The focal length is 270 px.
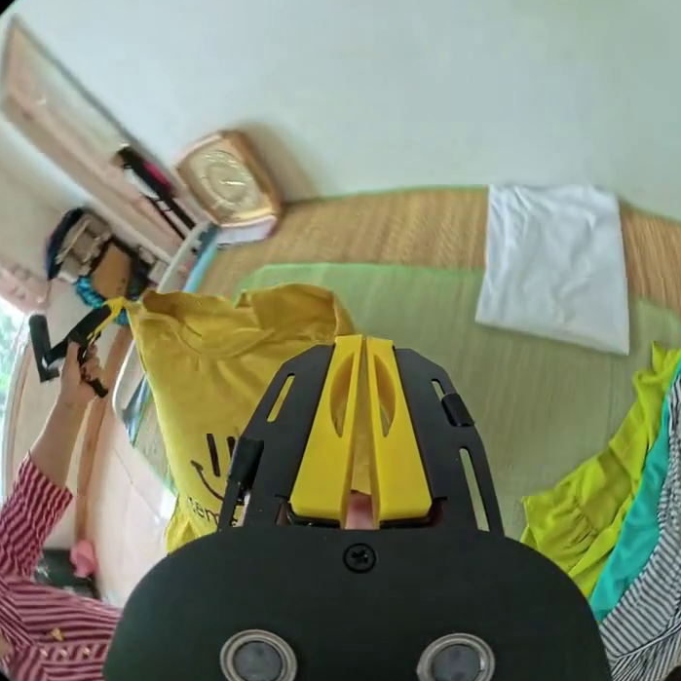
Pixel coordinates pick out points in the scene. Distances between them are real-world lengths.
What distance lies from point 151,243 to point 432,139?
7.597ft

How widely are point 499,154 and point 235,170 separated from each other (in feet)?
2.74

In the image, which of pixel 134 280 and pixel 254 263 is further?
pixel 134 280

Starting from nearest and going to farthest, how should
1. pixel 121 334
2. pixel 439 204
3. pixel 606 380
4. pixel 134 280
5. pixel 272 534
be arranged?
pixel 272 534
pixel 606 380
pixel 439 204
pixel 134 280
pixel 121 334

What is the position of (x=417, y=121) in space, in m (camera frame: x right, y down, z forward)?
(0.179, -0.542, 0.531)

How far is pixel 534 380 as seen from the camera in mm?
410

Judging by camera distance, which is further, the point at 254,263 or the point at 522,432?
the point at 254,263

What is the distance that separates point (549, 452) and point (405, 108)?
0.79 meters

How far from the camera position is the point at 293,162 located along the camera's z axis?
2.611 ft

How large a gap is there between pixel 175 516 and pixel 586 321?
3.693 ft

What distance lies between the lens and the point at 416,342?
1.791ft

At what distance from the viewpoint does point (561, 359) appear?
39.7cm

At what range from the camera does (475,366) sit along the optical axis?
18.57 inches

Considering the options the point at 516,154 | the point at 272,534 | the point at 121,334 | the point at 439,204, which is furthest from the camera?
the point at 121,334

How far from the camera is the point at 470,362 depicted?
480 mm

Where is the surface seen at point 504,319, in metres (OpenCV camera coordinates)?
(0.310, -0.043, 0.460)

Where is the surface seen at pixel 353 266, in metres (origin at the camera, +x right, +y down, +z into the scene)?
(0.032, -0.197, 0.711)

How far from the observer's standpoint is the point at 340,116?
590 millimetres

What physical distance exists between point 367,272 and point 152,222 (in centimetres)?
210.7

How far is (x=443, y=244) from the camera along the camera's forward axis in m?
0.61

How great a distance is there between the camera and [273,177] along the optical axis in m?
0.89

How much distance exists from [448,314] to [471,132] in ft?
1.50

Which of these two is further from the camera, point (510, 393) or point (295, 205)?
point (295, 205)
